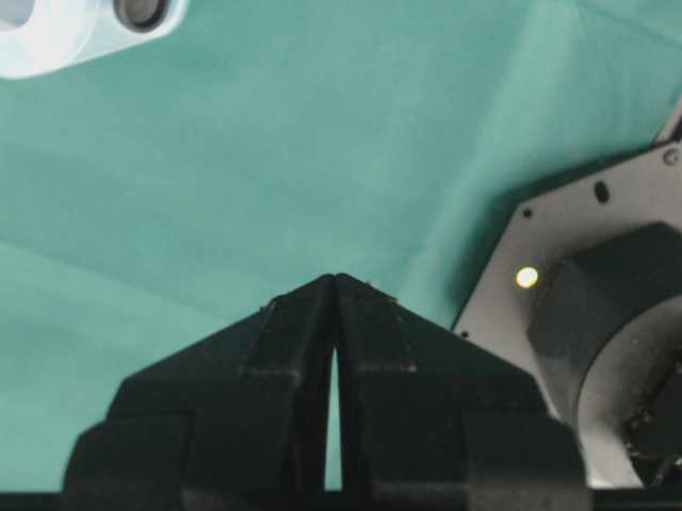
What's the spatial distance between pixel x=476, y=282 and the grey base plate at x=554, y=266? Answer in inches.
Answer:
Around 1.7 inches
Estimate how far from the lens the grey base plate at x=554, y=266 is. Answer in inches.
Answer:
Around 14.9 inches
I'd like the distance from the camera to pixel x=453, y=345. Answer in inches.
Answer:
Around 4.0 inches
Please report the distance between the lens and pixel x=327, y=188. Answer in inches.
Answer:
Around 15.2 inches
